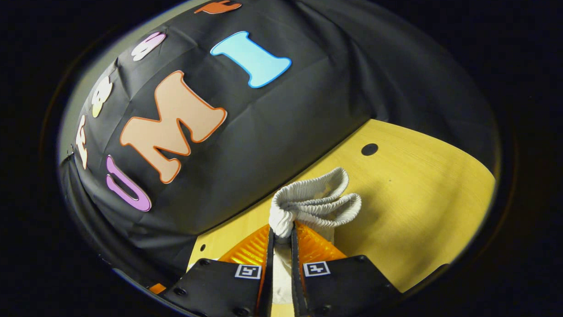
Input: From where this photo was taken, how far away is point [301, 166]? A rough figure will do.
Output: Looks like 0.54 metres.
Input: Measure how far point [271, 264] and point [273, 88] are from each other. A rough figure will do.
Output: I'd say 0.48 metres.
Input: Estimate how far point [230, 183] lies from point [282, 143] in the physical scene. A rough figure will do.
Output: roughly 0.26 metres
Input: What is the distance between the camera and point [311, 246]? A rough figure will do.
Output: It's about 0.09 metres away.
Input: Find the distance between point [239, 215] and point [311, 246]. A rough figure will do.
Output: About 0.59 metres apart.
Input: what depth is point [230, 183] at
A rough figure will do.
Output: About 0.52 metres.
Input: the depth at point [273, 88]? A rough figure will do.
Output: 0.42 metres or so.
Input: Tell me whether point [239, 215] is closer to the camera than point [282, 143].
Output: No
